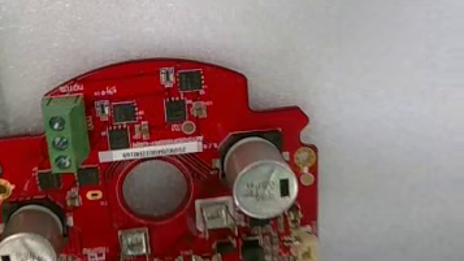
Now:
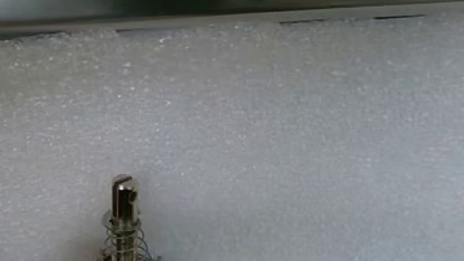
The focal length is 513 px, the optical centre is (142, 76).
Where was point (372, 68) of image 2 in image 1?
out of view
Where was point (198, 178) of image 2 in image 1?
out of view
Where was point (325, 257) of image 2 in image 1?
out of view
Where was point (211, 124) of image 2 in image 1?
out of view
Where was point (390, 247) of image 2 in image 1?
out of view
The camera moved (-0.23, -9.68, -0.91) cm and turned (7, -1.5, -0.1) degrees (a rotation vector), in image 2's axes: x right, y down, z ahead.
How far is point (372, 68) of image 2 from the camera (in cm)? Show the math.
In image 1: out of view, so can't triangulate
Depth by eye ≈ 11.3 cm
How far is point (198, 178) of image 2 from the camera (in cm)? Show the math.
In image 1: out of view, so can't triangulate
Depth by eye ≈ 11.9 cm
